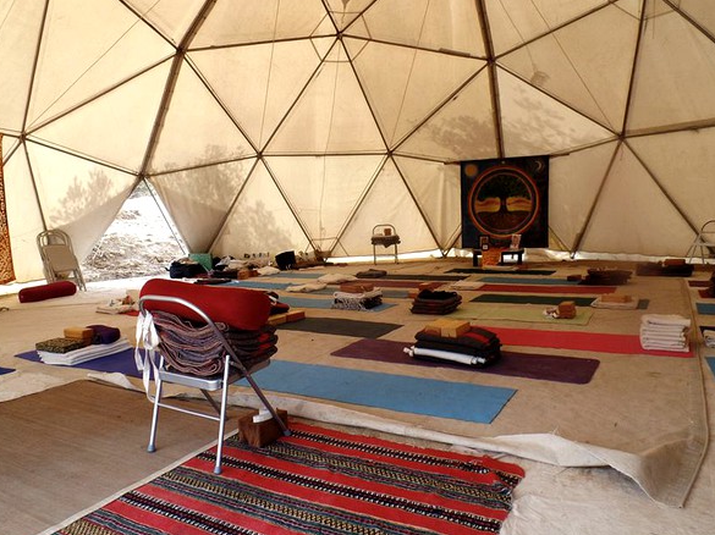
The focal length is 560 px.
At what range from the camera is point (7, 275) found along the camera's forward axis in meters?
10.5

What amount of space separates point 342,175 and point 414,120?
91.3 inches

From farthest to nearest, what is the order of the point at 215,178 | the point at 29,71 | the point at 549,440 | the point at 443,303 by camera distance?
the point at 215,178
the point at 29,71
the point at 443,303
the point at 549,440

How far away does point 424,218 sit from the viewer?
15107mm

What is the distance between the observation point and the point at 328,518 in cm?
258

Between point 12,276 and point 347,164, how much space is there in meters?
8.16

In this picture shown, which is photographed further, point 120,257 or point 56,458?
point 120,257

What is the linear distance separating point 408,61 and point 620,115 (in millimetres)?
4757

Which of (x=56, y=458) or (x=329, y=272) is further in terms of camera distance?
(x=329, y=272)

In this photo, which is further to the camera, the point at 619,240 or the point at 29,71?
the point at 619,240

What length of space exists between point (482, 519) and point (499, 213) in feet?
38.3

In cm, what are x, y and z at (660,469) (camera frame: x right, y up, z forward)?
(153, -102, 286)

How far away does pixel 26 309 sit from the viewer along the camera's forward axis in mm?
9217

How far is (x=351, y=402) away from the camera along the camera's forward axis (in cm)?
413

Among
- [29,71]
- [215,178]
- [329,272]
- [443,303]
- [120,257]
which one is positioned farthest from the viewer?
[120,257]

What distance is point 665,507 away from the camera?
260 centimetres

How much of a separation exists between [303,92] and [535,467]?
12208 mm

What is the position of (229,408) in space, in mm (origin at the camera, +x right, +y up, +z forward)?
(-954, -1049, 4133)

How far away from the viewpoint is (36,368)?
543 centimetres

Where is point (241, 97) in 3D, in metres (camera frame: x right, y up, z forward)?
(-2.78, 4.07, 13.38)

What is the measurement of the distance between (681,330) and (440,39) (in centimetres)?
938

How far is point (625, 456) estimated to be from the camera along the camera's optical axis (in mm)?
2837

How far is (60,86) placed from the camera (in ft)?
34.9
